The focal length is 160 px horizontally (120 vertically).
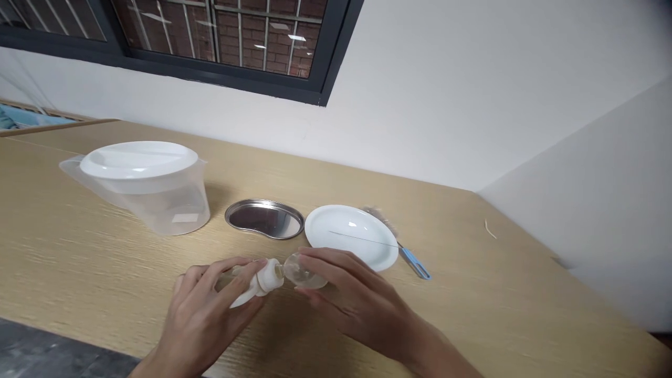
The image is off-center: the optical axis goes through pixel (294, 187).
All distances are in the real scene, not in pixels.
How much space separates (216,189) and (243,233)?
23.1cm

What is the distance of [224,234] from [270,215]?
0.287 metres

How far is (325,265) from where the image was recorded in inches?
6.27

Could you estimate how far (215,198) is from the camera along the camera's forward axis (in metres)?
0.473

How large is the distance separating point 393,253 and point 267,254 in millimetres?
248

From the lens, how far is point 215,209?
0.431 metres

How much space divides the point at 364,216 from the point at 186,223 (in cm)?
41.4

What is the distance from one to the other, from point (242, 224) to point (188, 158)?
17.14 inches

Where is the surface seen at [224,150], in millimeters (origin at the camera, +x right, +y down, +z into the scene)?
(-279, -199, 651)

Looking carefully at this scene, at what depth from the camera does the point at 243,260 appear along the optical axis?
22.6 cm

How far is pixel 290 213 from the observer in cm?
42.7

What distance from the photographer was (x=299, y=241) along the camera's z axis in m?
0.369

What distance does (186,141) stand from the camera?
702 millimetres

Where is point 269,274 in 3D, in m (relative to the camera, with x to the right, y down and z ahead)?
(-0.032, 0.143, 0.206)

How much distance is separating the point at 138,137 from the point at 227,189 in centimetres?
72.4

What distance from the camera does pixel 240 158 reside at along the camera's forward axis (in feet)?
2.041

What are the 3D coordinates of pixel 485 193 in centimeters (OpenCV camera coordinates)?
(92.2, 3.3, 78.4)

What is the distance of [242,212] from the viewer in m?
0.597
